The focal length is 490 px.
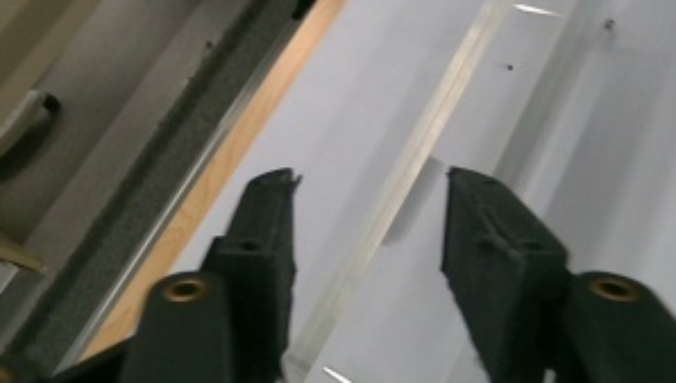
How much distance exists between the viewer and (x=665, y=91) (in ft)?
1.085

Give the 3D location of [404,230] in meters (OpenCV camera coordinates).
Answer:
(0.047, 0.027, 0.351)

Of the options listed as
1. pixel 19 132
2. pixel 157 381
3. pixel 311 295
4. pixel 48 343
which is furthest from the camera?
pixel 19 132

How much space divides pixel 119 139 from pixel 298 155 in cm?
121.5

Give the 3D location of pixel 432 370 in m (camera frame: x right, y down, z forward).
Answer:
(0.057, 0.109, 0.304)

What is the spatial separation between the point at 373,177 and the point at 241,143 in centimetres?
15.2

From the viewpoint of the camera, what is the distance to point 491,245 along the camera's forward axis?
0.084 meters

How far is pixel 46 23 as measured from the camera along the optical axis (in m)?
1.154

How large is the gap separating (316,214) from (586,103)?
20.9cm

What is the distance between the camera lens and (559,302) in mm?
75

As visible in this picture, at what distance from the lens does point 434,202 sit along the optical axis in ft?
1.157

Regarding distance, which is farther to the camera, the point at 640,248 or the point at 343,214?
the point at 343,214

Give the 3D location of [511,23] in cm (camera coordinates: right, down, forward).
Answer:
(14.0, -13.6, 39.9)

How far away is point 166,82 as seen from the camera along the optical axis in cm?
149.5

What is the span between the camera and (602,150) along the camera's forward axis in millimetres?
328

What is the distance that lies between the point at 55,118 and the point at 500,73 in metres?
1.640

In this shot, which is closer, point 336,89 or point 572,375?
point 572,375

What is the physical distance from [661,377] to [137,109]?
159.3 centimetres

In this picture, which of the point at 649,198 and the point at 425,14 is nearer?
the point at 649,198

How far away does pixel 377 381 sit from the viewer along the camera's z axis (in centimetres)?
31.1

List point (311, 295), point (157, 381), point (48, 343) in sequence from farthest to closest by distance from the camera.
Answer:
point (48, 343), point (311, 295), point (157, 381)

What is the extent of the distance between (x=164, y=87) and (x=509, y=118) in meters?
1.330

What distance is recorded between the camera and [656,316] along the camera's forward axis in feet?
0.216
